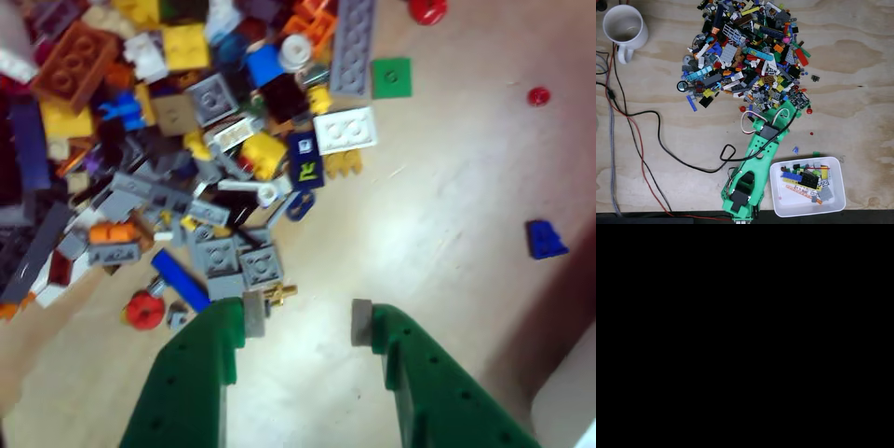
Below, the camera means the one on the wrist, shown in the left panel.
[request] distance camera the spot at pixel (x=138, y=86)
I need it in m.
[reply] 0.112
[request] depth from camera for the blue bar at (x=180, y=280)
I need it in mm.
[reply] 132
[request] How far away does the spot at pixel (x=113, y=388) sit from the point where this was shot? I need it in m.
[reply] 0.138
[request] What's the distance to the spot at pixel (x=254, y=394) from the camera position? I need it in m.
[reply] 0.146
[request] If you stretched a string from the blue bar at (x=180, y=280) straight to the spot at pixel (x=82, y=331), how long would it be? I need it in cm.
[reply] 4.7
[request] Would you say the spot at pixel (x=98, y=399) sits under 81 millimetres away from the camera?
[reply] no
